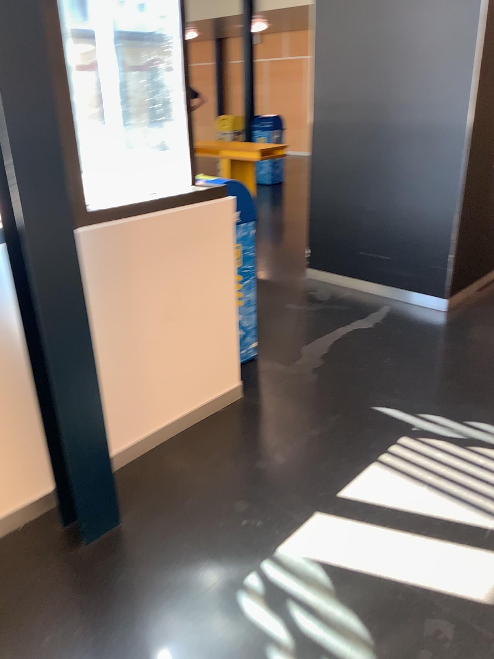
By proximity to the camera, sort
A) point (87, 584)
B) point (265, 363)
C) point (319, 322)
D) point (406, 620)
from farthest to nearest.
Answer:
point (319, 322)
point (265, 363)
point (87, 584)
point (406, 620)

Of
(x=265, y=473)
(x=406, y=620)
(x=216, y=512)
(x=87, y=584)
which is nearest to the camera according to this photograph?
(x=406, y=620)

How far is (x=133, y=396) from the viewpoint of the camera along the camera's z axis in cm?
239

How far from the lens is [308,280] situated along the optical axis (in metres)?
4.50

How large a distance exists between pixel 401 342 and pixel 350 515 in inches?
63.2

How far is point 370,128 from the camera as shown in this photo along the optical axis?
12.5ft

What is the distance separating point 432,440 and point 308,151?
257 centimetres

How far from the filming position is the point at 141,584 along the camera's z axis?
5.97 ft

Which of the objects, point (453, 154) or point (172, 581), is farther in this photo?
point (453, 154)

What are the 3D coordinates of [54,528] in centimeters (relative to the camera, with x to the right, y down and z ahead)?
(-72, 77, 205)

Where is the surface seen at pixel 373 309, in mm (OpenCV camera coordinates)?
(924, -97, 3965)

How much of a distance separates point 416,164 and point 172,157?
196cm

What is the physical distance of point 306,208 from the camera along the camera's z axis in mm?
4422

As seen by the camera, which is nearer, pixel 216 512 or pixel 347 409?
pixel 216 512

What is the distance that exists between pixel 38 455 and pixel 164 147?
1358mm

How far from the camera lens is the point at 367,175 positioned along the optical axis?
12.9 feet

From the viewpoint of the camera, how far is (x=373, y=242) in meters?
4.08

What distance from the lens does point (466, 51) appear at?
3.24m

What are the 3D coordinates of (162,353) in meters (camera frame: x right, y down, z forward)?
(-0.38, 0.14, 2.46)

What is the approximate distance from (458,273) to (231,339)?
1.83 meters

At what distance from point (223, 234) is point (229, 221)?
105 mm

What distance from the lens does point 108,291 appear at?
2.16 meters

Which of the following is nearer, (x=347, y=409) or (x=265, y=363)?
(x=347, y=409)
